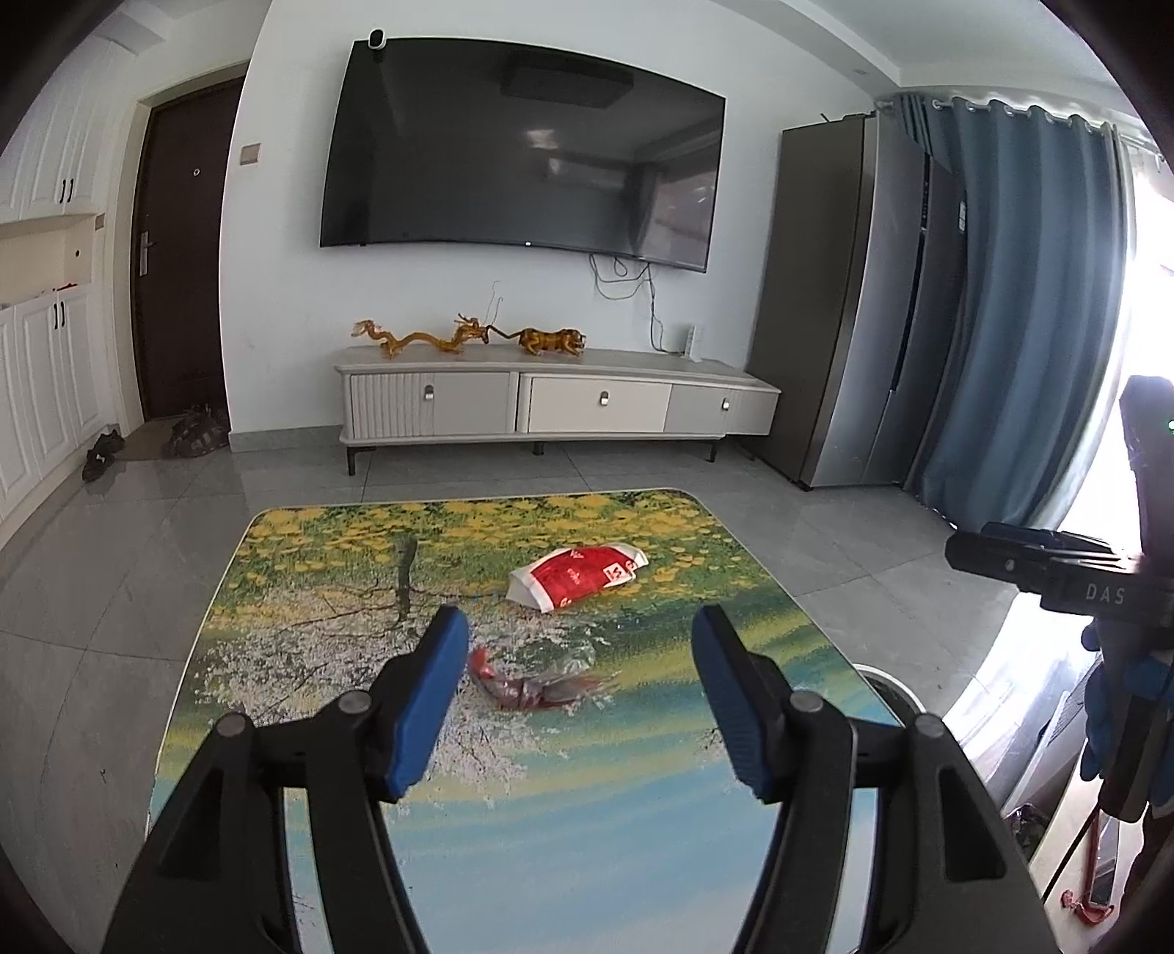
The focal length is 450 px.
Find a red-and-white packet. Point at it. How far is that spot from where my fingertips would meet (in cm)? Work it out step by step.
Where the fingertips would meet: pixel (580, 612), depth ≈ 13.1 cm
Red-and-white packet: pixel (580, 578), depth ≈ 39.9 cm
Forward = object depth - fingertip depth = 39.9 - 13.1 = 26.8 cm
Right of the fingertips ≈ 0.0 cm
Down from the fingertips ≈ 4.0 cm
Distance = √(forward² + right² + down²) = √(26.8² + 0.0² + 4.0²) = 27.1 cm
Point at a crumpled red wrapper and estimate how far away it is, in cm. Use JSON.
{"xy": [540, 687], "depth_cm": 32.4}
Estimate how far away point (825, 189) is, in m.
1.405
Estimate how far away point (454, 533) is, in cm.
49.4
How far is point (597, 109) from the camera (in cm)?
127.4
